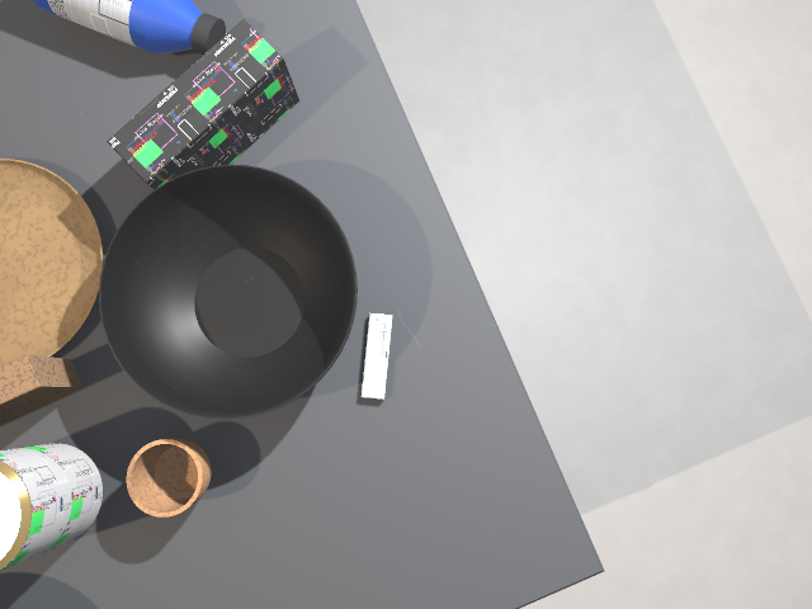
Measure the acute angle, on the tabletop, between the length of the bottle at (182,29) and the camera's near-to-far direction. roughly 64°
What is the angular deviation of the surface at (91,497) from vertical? roughly 0°
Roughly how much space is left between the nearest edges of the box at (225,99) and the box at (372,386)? roughly 0.163 metres
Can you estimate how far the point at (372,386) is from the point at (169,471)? roughly 0.163 metres
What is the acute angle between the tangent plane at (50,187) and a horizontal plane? roughly 21°
